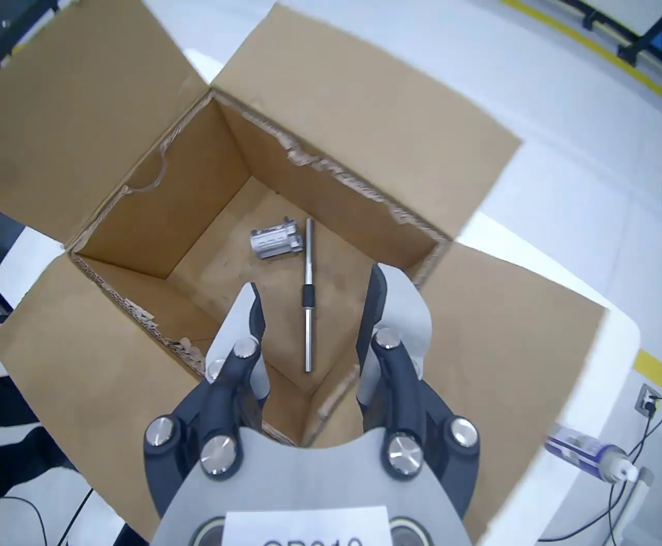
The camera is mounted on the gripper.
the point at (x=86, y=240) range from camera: 252 mm
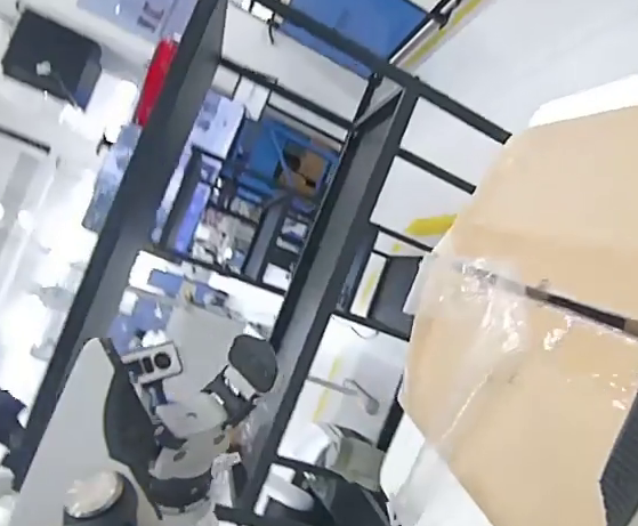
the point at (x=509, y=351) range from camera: 312 mm
